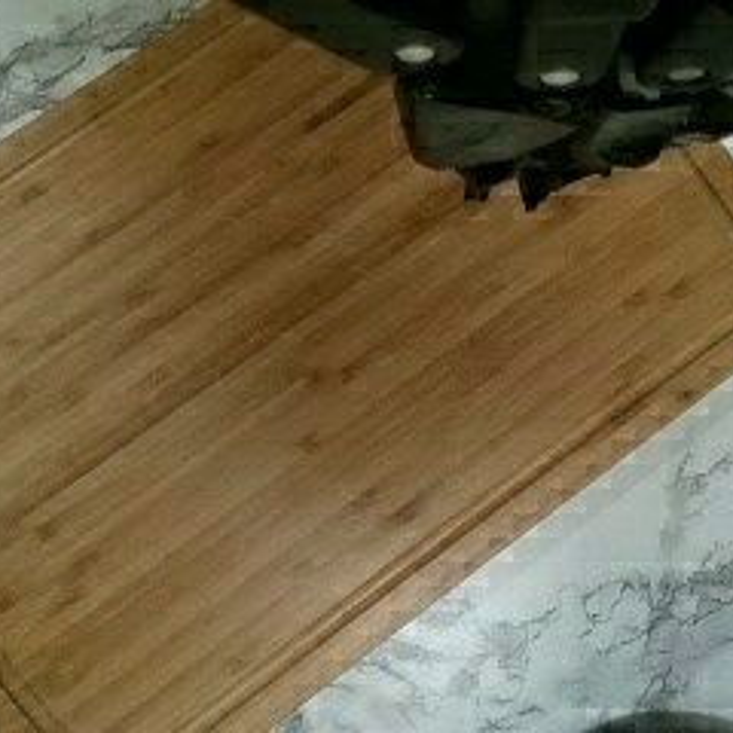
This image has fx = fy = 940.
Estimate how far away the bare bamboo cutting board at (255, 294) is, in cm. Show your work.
Actual span ≈ 29.3 cm
Edge pixels: (106, 74), (453, 584)
Span in pixels = √((453 − 106)² + (584 − 74)²) = 617 px
Depth = focal length × actual span ÷ span in pixels = 940 × 29.3 ÷ 617 = 44.6 cm
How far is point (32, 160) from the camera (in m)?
0.455
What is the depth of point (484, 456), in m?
0.416
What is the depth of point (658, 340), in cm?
42.5
